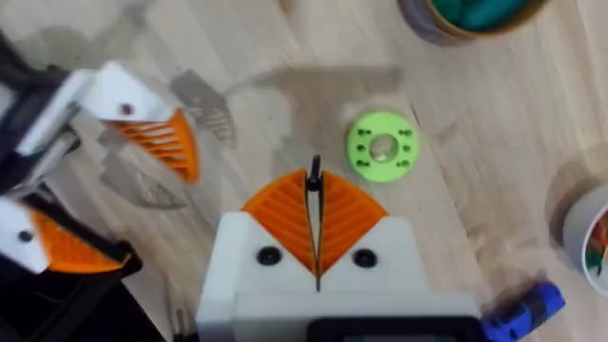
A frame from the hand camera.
Q: Kindly provide the distance between the point at (538, 42) and the point at (19, 184). Use mm. Reply in plain English.
A: They're about 556 millimetres apart.
Q: Kindly provide the distance between the point at (206, 28) and the point at (366, 16). Use mm. Reply in plain English.
A: They're about 185 millimetres apart.
Q: Kindly provide the distance between the point at (387, 217) and the point at (103, 276). Use mm. Reply in plain English.
A: They're about 390 millimetres apart.
